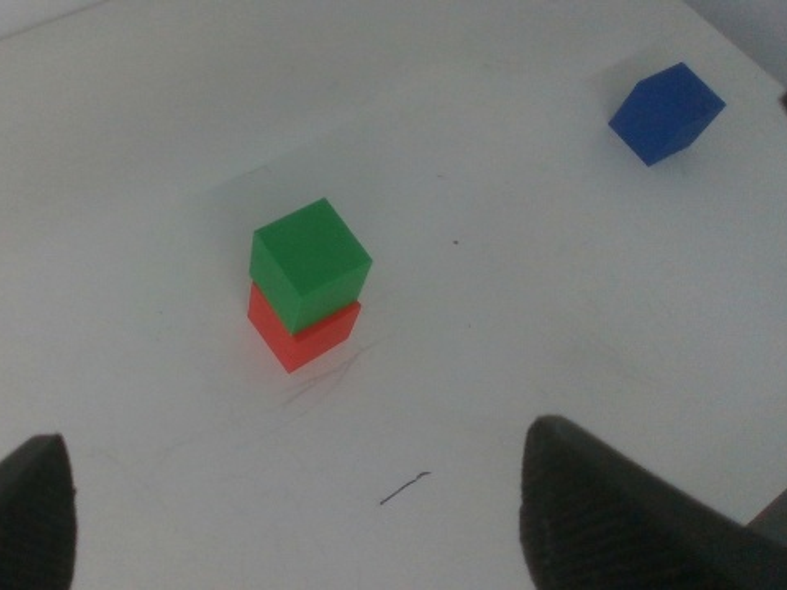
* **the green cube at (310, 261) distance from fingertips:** 29.4 centimeters
